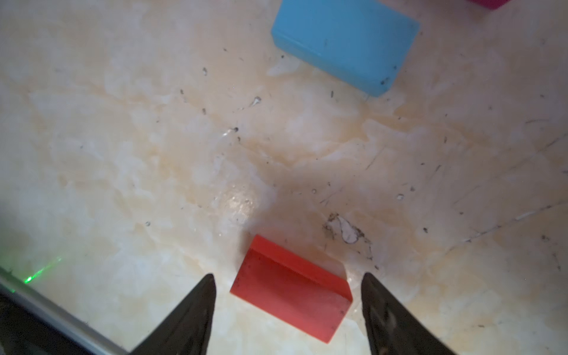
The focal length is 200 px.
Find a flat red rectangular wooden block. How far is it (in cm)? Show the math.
Location: (288, 292)
Edges: (242, 262), (344, 316)
Apparent size = sqrt((344 - 242)^2 + (316 - 262)^2) = 115 px
True size ≈ 6.0 cm
Depth = focal length * true size / apparent size = 200 * 6.0 / 115 = 10.4 cm
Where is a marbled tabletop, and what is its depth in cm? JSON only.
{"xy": [123, 154], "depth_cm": 11.8}
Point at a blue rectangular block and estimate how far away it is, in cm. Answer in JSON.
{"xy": [344, 43], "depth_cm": 8.5}
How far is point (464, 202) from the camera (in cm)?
10.5
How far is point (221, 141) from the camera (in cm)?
11.2
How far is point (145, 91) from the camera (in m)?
0.112
